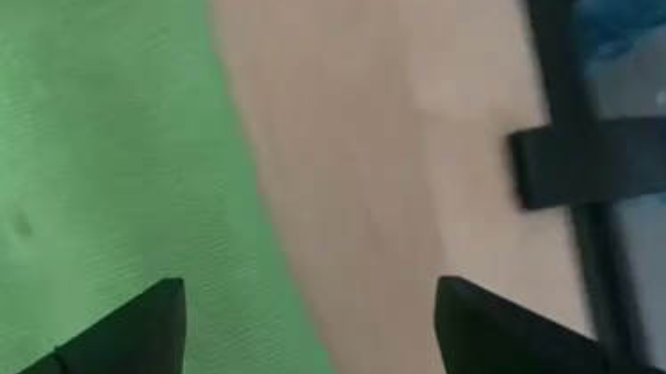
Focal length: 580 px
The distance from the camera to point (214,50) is 163 millimetres.
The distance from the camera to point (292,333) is 156 millimetres.
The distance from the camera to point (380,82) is 179 millimetres.
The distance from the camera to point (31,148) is 142 millimetres.
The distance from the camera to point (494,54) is 194 millimetres.
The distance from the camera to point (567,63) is 203 millimetres.
